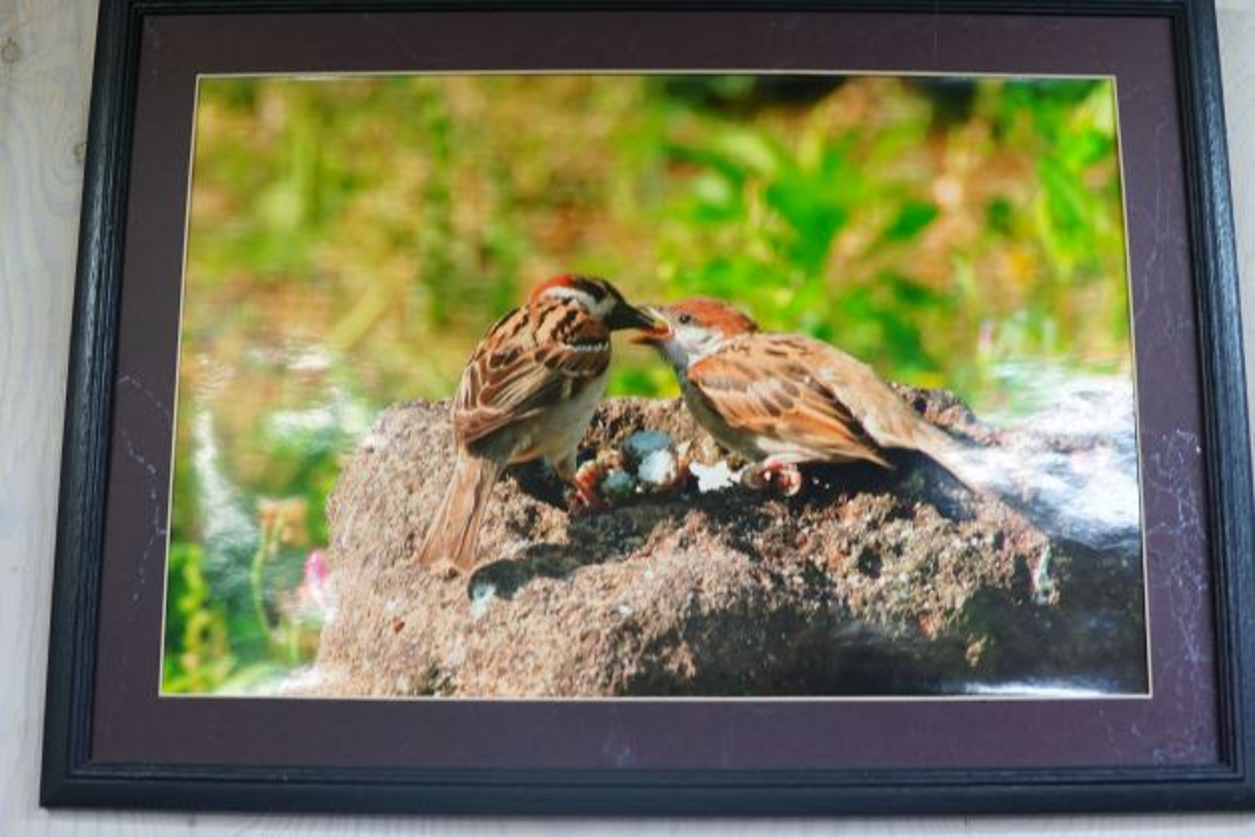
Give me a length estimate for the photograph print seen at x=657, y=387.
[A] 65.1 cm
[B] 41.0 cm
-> B
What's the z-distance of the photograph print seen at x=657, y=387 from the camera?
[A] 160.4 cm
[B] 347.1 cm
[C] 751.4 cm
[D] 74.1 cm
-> D
